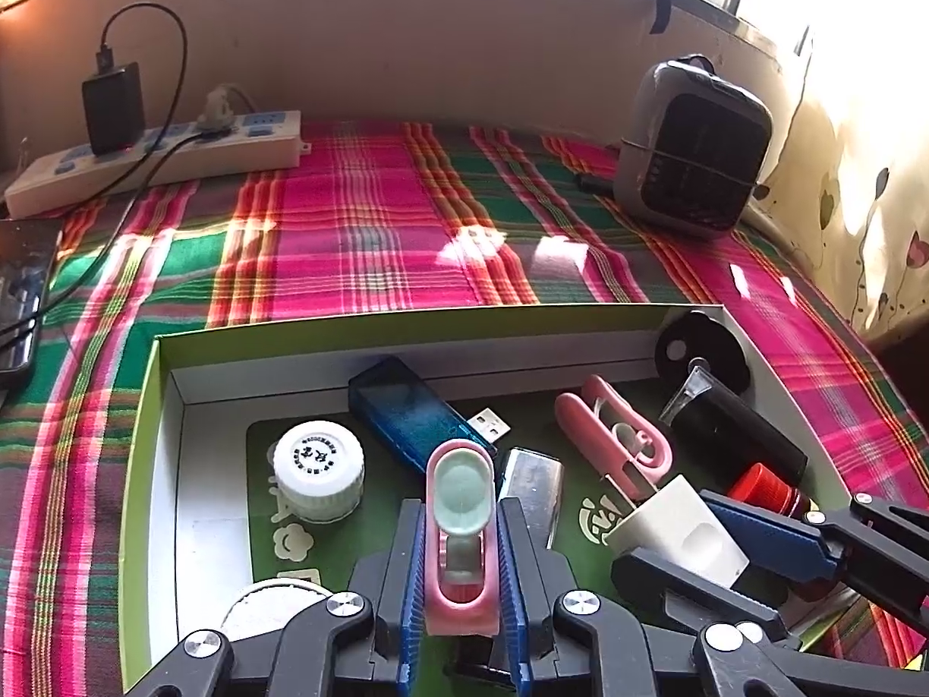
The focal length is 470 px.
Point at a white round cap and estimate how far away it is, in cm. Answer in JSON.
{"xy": [319, 462], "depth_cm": 13.0}
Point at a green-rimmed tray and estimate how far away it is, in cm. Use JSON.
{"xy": [154, 408], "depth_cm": 12.3}
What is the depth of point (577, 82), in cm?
39.7
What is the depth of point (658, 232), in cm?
32.7
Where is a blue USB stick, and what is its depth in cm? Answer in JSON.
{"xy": [412, 412], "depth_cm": 15.2}
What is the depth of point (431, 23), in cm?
33.4
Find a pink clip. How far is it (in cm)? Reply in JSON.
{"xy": [617, 431], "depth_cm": 16.6}
